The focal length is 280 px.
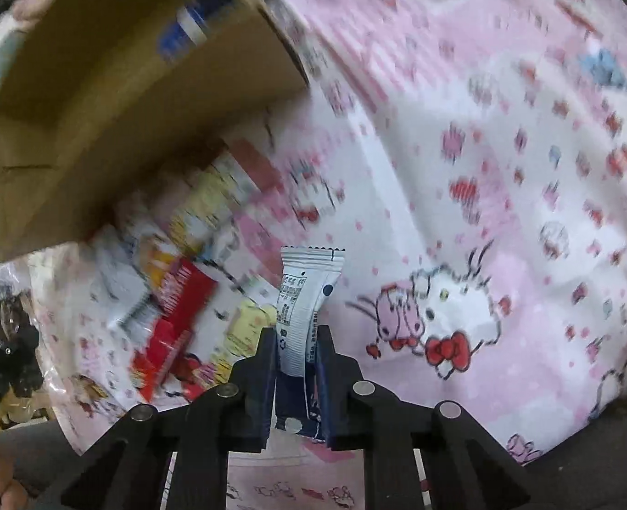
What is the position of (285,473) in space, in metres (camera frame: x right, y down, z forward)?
(-0.014, 0.127, 0.129)

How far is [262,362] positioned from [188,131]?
0.133 meters

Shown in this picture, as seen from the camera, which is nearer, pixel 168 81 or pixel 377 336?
pixel 168 81

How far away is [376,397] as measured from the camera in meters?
0.071

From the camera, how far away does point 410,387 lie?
117 mm

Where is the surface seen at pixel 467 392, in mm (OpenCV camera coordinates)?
(74, 64, 108)

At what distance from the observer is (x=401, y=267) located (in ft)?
0.421

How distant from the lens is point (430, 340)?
0.120m

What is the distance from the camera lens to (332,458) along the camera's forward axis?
0.122 meters

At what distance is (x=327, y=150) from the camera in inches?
5.77

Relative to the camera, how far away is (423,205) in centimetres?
12.7

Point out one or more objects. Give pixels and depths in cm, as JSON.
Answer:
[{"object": "box", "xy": [123, 110], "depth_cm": 8.4}]

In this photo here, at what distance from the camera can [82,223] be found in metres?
0.183

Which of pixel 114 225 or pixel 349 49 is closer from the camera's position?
pixel 349 49

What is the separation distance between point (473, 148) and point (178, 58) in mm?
133

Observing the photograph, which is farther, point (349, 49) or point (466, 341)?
point (349, 49)

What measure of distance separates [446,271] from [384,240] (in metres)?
0.033

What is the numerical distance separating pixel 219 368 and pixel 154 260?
77 millimetres
